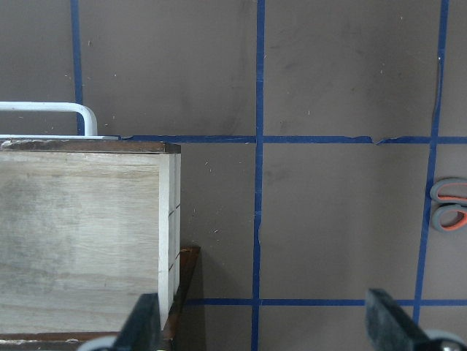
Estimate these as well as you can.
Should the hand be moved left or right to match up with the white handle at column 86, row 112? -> Left, judging by the image.
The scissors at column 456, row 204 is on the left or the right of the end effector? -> Going by the photo, right.
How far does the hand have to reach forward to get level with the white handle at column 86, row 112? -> 16.2 cm forward.
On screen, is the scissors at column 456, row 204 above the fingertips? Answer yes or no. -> Yes.
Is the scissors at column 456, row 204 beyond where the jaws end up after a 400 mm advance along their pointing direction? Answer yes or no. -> No
